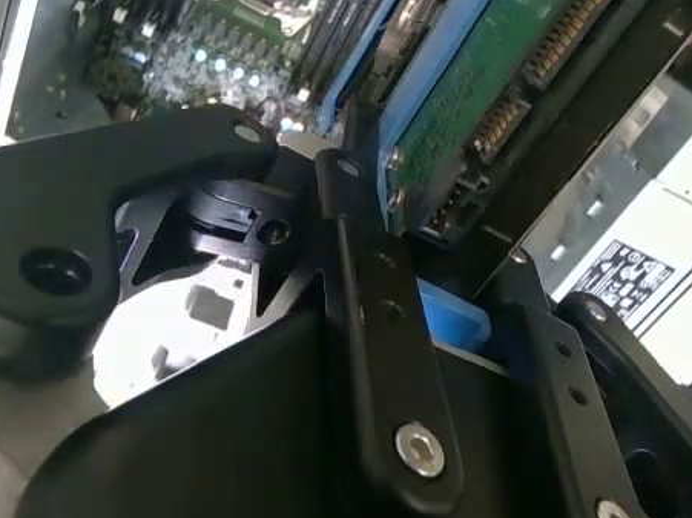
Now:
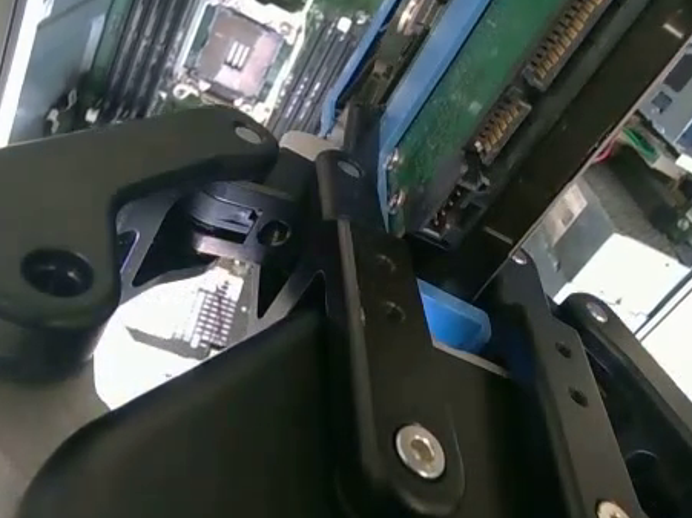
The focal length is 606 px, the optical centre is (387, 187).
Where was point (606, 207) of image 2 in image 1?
[691, 99]
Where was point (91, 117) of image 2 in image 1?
[119, 17]
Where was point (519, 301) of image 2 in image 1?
on the gripper
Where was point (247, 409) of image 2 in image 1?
on the gripper
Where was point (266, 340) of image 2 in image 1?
on the gripper
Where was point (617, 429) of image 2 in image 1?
on the gripper
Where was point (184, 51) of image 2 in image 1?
out of view
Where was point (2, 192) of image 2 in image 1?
on the gripper
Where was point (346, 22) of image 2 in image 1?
out of view
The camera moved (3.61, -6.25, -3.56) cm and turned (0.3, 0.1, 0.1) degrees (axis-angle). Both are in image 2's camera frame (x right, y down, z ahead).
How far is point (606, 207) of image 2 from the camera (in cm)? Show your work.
Match in image 1: (691, 99)
Lens distortion: small
Without the rotation = (691, 99) rotated by (-0.3, -0.1, -0.1) degrees = (689, 102)
Parallax in y = 102 − 207 = -105 px
Pixels from centre = 102 − 187 = -85 px
Depth = (focal length × move down − pixels from centre × move ahead) / parallax = (606 × (-6.25) − (-85) × (-3.56)) / (-105) = (-3787.5 − 302.6) / (-105) = -4090.1 / (-105) = 39.0 cm
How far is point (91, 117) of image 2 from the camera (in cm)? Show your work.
Match in image 1: (119, 17)
Lens distortion: small
Without the rotation = (119, 17) rotated by (-0.3, -0.1, -0.1) degrees = (118, 21)
Parallax in y = 21 − 117 = -96 px
Pixels from centre = 21 − 187 = -166 px
Depth = (focal length × move down − pixels from centre × move ahead) / parallax = (606 × (-6.25) − (-166) × (-3.56)) / (-96) = (-3787.5 − 590.96) / (-96) = -4378.46 / (-96) = 45.6 cm
